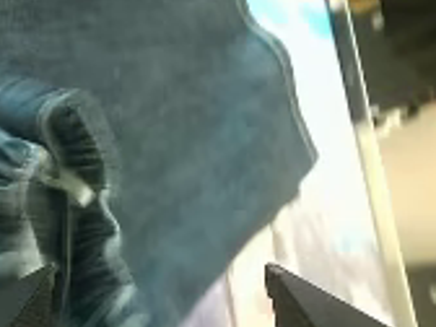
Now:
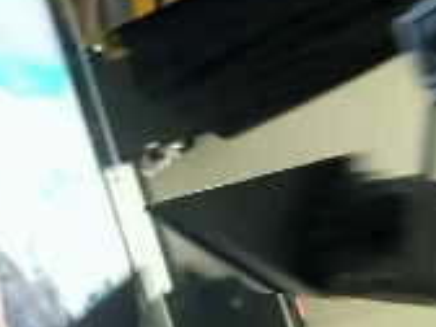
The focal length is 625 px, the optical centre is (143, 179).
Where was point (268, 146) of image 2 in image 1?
out of view
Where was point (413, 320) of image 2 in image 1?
out of view
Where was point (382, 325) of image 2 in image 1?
out of view
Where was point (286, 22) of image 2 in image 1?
out of view
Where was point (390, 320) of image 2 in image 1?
out of view
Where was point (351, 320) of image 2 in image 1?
out of view
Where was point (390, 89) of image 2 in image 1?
out of view
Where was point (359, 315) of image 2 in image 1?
out of view
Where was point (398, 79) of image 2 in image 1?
out of view
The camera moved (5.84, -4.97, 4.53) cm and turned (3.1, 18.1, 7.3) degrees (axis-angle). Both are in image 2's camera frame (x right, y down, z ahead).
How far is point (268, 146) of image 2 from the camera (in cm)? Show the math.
In image 1: out of view, so can't triangulate
Depth ~ 182.7 cm
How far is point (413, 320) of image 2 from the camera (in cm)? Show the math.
In image 1: out of view, so can't triangulate
Depth ~ 185.2 cm
